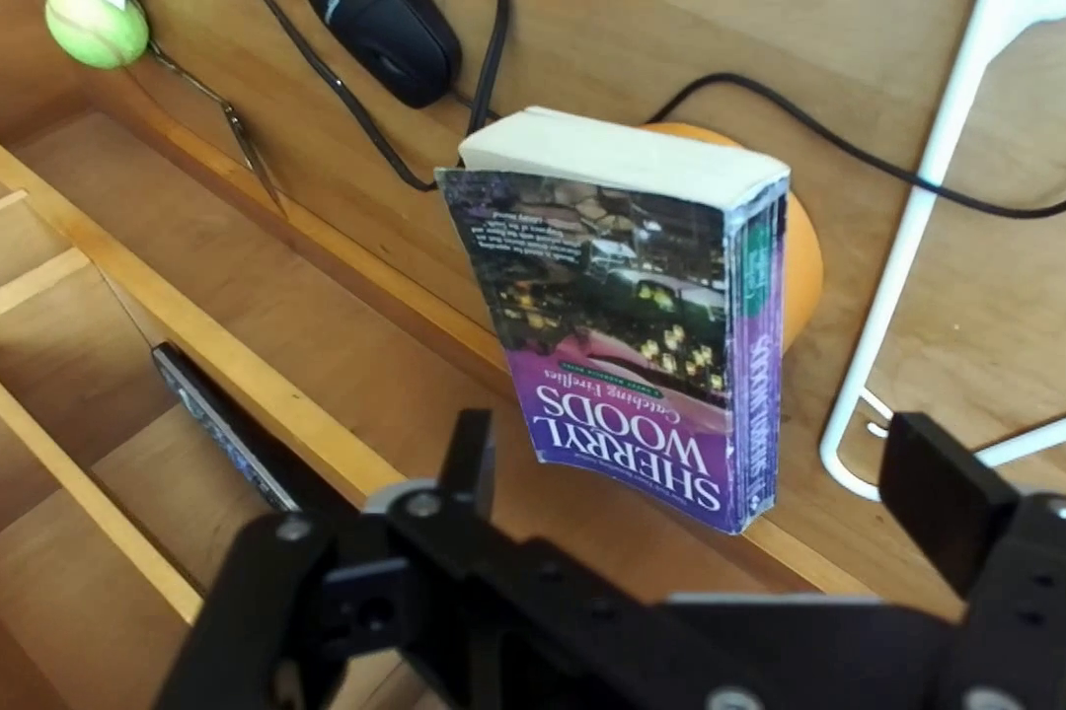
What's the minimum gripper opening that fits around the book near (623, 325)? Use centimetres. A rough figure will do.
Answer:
11
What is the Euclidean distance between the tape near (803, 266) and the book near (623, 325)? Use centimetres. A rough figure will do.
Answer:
8
